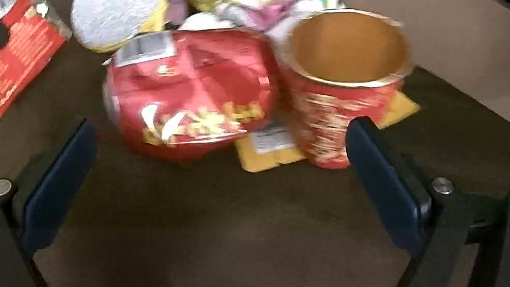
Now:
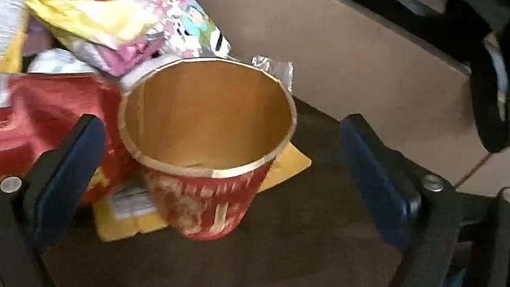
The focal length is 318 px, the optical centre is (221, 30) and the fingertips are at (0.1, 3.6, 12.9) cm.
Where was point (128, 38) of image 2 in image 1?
[267, 0]
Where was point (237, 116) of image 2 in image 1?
[366, 57]
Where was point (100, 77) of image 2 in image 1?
[249, 31]
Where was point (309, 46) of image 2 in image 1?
[410, 8]
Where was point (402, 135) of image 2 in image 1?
[491, 88]
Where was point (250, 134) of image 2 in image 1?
[377, 72]
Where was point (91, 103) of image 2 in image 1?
[249, 49]
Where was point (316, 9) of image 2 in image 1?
out of view
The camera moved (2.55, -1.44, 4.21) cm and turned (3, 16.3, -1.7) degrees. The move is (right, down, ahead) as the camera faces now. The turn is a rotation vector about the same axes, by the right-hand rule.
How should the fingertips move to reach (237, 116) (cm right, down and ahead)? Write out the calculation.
In image 1: (366, 57)
Lens distortion: noticeable, but triangulation still works here
Corrected for the turn = (366, 57) rotated by (-3, -16.3, 1.7) degrees = (266, 74)
Disparity in y = 74 − 116 = -42 px
Pixels from centre = 74 − 30 = 44 px
Depth = (focal length × move down − pixels from centre × move ahead) / disparity = (318 × (-1.44) − 44 × 4.21) / (-42) = (-457.92 − 185.24) / (-42) = -643.16 / (-42) = 15.3 cm
Right of the camera ≈ 0.8 cm
Down from the camera ≈ 4.3 cm
From the fingertips = (right, down, depth) − fingertips = (0.8, 4.3, 15.3) − (0.1, 3.6, 12.9) = (0.7, 0.7, 2.4) cm
Between the fingers? no
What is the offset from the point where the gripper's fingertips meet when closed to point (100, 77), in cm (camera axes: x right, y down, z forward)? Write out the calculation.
In image 1: (249, 31)
Lens distortion: too large to triangulate
Estimated depth ≈ 16.4 cm
Right of the camera ≈ -6.7 cm
Down from the camera ≈ 2.6 cm
From the fingertips = (right, down, depth) − fingertips = (-6.7, 2.6, 16.4) − (0.1, 3.6, 12.9) = (-6.8, -1.0, 3.5) cm
Between the fingers? no
